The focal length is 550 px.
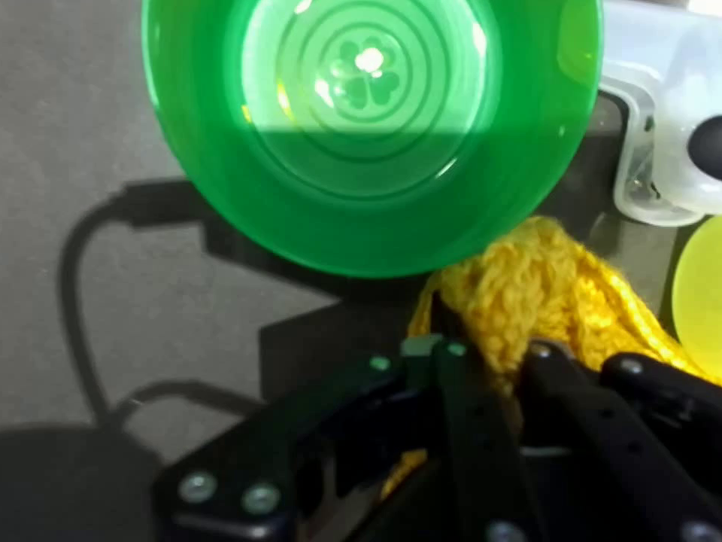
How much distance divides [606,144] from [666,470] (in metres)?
0.15

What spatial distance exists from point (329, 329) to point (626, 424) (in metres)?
0.13

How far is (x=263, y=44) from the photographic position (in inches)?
6.53

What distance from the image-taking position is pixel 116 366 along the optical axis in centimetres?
20.7

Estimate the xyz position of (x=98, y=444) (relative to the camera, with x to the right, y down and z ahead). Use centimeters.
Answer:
(-10.0, 6.6, 21.2)

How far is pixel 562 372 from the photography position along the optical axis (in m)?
0.12

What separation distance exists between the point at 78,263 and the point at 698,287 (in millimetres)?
219

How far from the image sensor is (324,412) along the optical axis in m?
0.10

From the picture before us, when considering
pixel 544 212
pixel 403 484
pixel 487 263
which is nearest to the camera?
pixel 403 484

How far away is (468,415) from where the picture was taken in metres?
0.10

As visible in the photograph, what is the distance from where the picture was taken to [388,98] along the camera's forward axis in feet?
0.57

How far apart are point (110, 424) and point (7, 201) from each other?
88 mm

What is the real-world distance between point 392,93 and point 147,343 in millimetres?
126

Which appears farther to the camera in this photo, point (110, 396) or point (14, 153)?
point (110, 396)

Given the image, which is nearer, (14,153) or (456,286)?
(456,286)

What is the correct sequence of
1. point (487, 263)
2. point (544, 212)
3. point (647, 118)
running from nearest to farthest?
point (487, 263)
point (647, 118)
point (544, 212)

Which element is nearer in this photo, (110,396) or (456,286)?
(456,286)

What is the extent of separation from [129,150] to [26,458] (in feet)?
0.40

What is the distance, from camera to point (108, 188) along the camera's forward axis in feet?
0.64

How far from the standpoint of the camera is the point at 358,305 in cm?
21.3

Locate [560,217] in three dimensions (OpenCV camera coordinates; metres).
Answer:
(0.074, -0.020, 0.203)

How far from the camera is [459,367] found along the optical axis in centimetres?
11.9

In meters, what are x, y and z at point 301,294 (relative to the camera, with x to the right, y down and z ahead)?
(-0.023, 0.009, 0.209)
